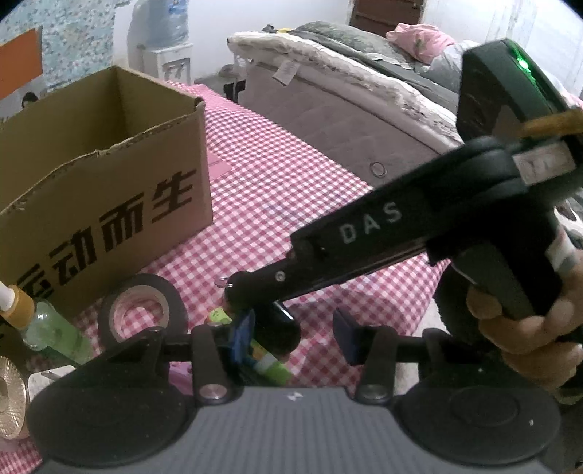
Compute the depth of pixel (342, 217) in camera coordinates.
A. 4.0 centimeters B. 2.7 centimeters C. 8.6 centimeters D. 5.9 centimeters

C. 8.6 centimeters

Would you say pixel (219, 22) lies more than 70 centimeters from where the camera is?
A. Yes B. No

A. Yes

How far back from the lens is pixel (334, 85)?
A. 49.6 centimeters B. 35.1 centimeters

A. 49.6 centimeters

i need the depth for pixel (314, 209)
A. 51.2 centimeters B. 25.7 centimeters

B. 25.7 centimeters

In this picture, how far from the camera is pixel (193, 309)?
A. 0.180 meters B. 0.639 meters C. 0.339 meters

A. 0.180 meters

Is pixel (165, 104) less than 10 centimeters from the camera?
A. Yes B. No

B. No

